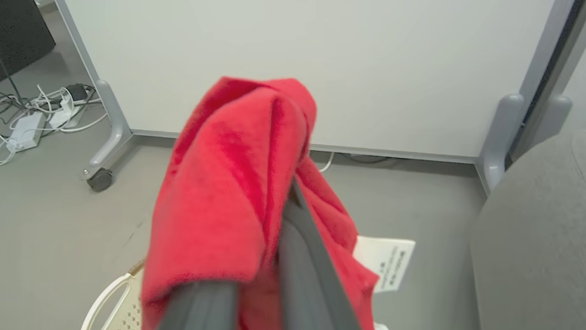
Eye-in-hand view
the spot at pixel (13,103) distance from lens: 120.1 centimetres
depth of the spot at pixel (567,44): 53.5 centimetres
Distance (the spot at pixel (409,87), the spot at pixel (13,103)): 156.7 centimetres
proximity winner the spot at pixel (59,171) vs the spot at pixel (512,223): the spot at pixel (512,223)
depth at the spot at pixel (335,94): 67.7 centimetres
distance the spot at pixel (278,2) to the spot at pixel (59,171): 81.9 centimetres
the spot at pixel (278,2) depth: 56.4 centimetres
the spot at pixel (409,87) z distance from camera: 63.6 centimetres
